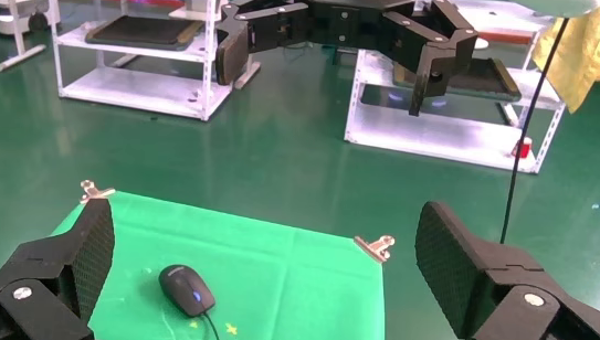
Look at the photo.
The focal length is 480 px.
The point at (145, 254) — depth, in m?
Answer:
It's roughly 0.806 m from the lens.
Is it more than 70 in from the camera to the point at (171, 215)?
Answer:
No.
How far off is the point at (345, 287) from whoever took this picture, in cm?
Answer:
Roughly 81.2 cm.
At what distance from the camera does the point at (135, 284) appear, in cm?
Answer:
74.4 cm, roughly.
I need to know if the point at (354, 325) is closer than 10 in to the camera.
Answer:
No.
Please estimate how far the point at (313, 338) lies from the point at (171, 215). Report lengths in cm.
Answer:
About 36.8 cm, straight-line.
